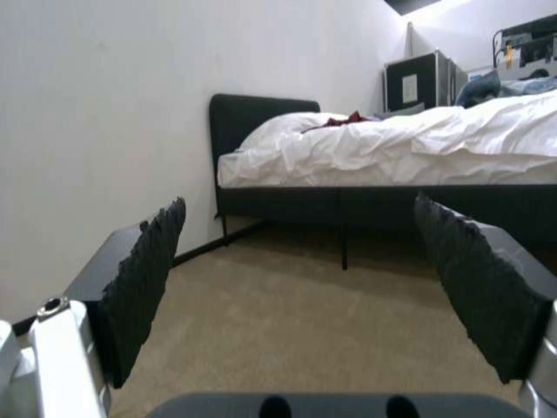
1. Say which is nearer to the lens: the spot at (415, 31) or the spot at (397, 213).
spot at (397, 213)
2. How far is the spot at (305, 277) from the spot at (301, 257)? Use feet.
0.9
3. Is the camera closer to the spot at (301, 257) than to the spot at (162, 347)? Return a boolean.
false
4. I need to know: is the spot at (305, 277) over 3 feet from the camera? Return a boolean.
true
